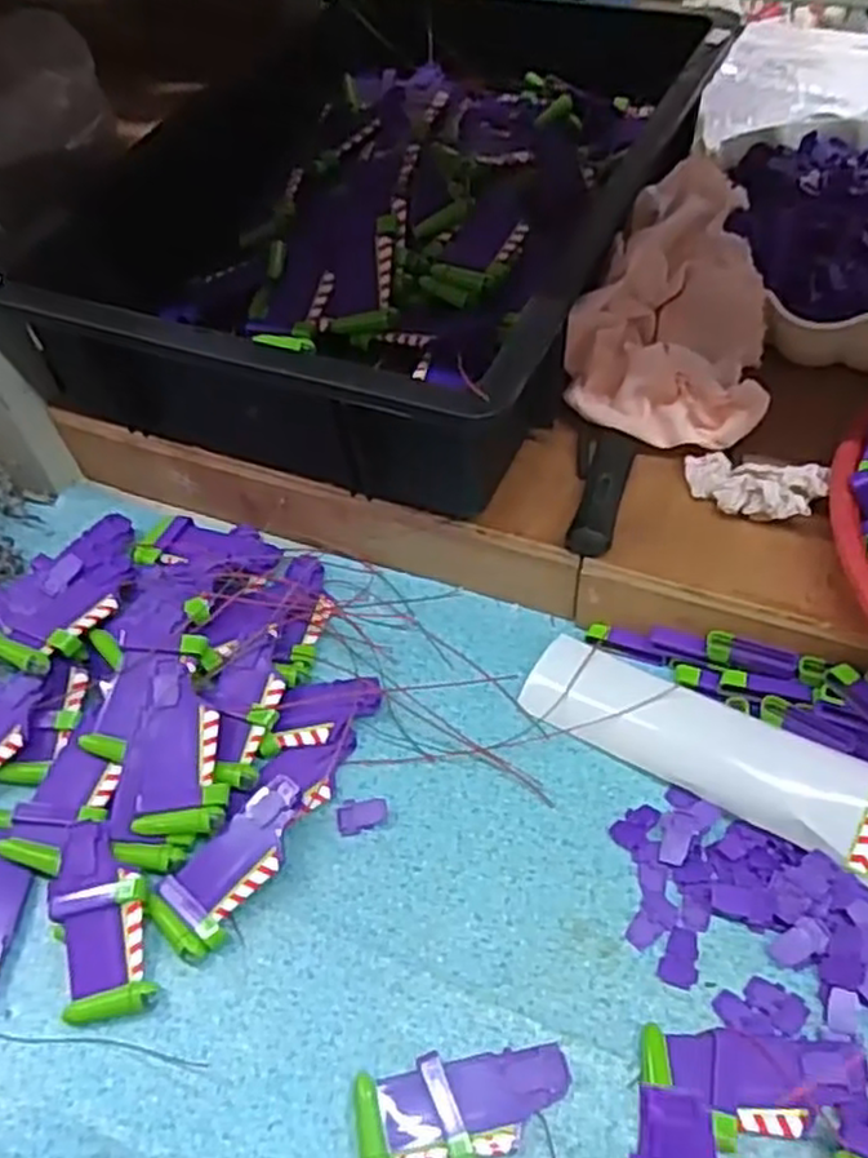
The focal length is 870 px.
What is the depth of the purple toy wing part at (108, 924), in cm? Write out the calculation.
Edge pixels: (88, 824), (107, 1021)
Actual span ≈ 9.3 cm
Span in pixels = √((107 − 88)² + (1021 − 824)²) = 198 px
Depth = focal length × actual span ÷ span in pixels = 870 × 9.3 ÷ 198 = 40.9 cm
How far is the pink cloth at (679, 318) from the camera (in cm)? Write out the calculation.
Edge pixels: (695, 151), (695, 449)
Actual span ≈ 17.1 cm
Span in pixels = 449 − 151 = 298 px
Depth = focal length × actual span ÷ span in pixels = 870 × 17.1 ÷ 298 = 49.9 cm
